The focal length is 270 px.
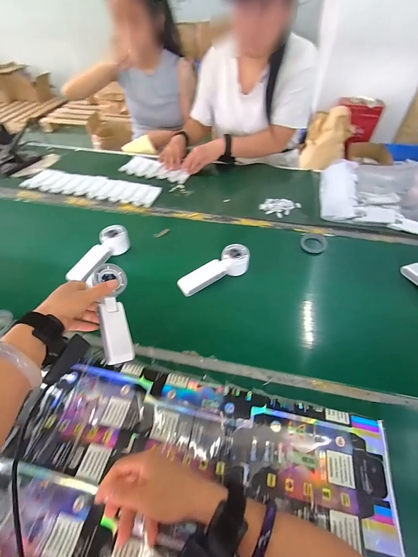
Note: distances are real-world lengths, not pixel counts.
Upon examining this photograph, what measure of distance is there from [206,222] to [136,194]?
239 millimetres

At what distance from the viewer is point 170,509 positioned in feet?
1.037

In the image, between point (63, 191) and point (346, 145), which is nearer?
point (63, 191)

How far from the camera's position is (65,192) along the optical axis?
2.725 feet

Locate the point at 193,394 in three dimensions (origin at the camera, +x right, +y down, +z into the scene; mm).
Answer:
(-24, 187, 440)

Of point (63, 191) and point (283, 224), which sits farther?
point (63, 191)

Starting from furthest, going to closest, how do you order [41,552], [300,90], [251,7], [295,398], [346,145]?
[346,145] → [300,90] → [251,7] → [295,398] → [41,552]

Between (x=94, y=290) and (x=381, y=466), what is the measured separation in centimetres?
49.2

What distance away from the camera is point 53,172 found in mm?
907

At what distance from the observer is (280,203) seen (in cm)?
79.6

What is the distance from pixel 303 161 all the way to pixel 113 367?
2.325 metres

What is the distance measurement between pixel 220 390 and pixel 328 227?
1.720 feet

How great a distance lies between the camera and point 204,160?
902mm

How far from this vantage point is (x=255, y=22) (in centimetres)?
72.7

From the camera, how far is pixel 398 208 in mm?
738

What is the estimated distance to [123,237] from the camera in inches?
26.12

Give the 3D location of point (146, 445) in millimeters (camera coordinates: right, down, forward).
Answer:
(-90, 242, 397)

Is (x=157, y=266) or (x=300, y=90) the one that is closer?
(x=157, y=266)

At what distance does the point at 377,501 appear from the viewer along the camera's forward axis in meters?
0.356

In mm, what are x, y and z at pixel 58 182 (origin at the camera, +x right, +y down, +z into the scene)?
(-477, -305, 868)

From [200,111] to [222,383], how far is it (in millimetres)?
1007

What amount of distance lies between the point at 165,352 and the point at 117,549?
0.254 metres

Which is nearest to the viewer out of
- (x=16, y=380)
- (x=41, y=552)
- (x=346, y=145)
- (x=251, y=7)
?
(x=16, y=380)
